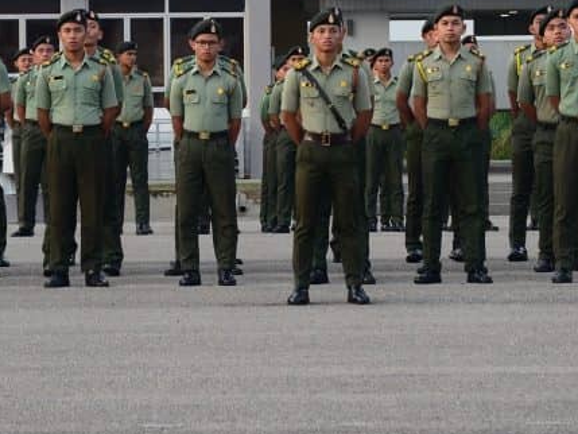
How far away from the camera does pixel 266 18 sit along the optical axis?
37199mm

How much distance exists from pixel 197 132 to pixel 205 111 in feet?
0.68

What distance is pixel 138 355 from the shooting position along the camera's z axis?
11113 millimetres

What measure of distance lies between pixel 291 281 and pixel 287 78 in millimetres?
2285

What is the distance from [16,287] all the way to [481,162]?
414 centimetres

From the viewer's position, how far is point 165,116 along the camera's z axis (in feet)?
120

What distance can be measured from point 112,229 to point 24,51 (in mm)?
6884

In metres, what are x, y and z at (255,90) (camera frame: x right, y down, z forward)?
(-0.68, -2.56, 37.61)

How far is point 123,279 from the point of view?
1661 centimetres

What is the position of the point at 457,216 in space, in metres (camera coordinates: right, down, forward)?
(1.47, -0.01, 16.20)

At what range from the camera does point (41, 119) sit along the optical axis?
16090 mm

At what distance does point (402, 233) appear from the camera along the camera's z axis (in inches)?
931

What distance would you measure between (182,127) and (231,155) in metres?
0.51

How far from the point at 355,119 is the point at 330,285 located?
6.31 ft

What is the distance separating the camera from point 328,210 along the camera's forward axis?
1459 cm

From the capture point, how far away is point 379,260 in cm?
1848

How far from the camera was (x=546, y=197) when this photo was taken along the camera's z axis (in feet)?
56.9

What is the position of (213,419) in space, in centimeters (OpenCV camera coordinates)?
(-36, 96, 886)
